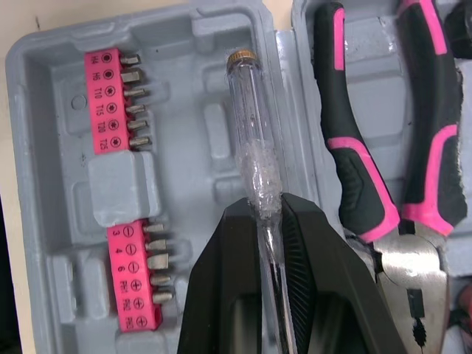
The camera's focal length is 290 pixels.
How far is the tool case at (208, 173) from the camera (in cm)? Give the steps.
Actual size ≈ 13.6 cm
Edges: (19, 192), (332, 162)
Size in pixels = √((332 - 19)² + (192 - 162)²) = 314 px
Depth = focal length · actual size / size in pixels = 290 · 13.6 / 314 = 12.6 cm
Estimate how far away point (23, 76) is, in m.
0.125
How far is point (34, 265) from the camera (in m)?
0.124
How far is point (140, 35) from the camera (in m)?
0.128
